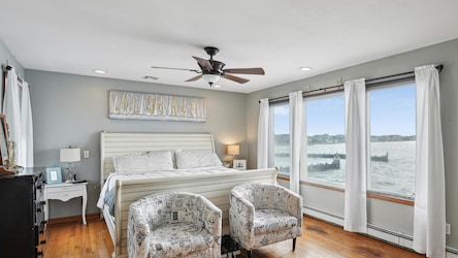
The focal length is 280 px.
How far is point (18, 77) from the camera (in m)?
3.096
